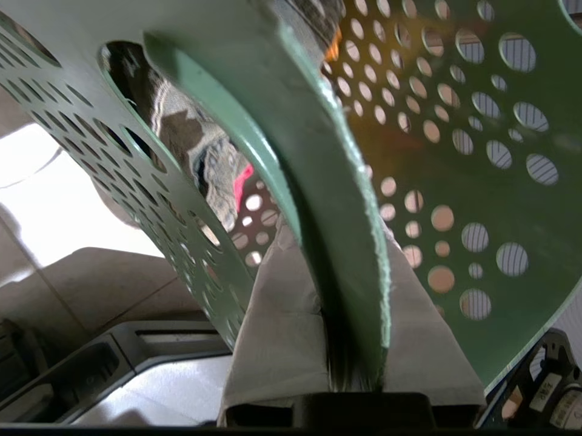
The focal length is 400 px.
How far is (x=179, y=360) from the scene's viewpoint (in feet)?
1.14

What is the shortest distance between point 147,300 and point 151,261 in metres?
0.06

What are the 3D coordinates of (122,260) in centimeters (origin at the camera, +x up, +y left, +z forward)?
(-6.2, 24.6, 57.4)

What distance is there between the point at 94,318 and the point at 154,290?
9.4cm

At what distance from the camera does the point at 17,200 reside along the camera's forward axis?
18.67 inches

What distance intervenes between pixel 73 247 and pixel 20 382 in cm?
20.1

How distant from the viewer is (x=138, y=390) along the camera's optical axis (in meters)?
0.33

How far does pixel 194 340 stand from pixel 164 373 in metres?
0.05

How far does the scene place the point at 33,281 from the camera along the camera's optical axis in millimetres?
499

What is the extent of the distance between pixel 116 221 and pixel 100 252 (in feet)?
0.16

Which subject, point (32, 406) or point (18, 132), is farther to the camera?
point (18, 132)

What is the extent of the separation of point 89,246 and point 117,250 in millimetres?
39

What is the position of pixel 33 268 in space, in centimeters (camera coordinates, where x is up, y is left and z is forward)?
(-6.4, 32.7, 49.7)

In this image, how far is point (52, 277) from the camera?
0.52 m

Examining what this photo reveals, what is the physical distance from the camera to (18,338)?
416mm

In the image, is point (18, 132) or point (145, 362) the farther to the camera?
point (18, 132)

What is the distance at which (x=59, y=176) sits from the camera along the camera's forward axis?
0.50 meters

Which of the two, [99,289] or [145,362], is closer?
[145,362]

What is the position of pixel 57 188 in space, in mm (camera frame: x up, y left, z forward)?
(37, 297, 500)

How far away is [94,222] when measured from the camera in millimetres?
538

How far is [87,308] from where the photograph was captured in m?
0.55
